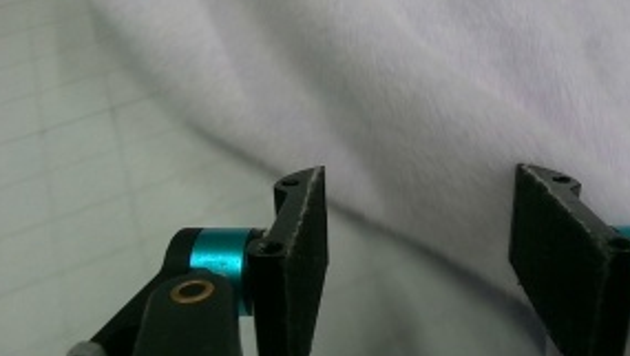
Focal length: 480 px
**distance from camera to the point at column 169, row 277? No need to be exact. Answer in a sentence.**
That's 80mm.

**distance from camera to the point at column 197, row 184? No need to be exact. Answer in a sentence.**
It's 160mm away.

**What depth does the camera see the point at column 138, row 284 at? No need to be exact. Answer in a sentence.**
It's roughly 144mm from the lens.

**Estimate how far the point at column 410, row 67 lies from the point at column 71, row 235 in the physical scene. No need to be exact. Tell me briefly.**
114mm

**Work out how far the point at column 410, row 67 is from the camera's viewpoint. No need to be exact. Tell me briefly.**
Depth: 137mm.

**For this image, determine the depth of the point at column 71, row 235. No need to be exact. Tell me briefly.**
Estimated at 155mm.

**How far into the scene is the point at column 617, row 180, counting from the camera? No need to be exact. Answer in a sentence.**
I'd say 128mm.

